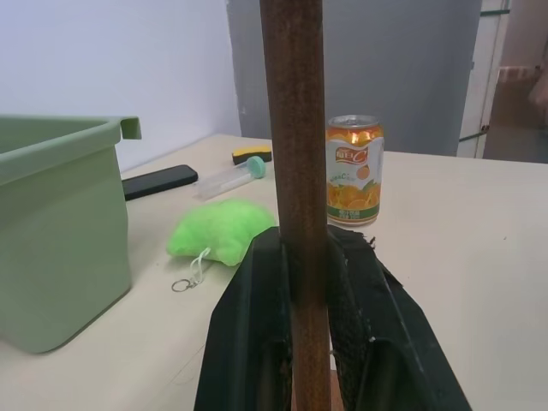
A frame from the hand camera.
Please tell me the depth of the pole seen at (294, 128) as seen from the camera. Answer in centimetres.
approx. 7.5 centimeters
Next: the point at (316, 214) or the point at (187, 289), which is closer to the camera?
the point at (316, 214)
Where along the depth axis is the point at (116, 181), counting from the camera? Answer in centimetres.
approx. 27.2 centimeters
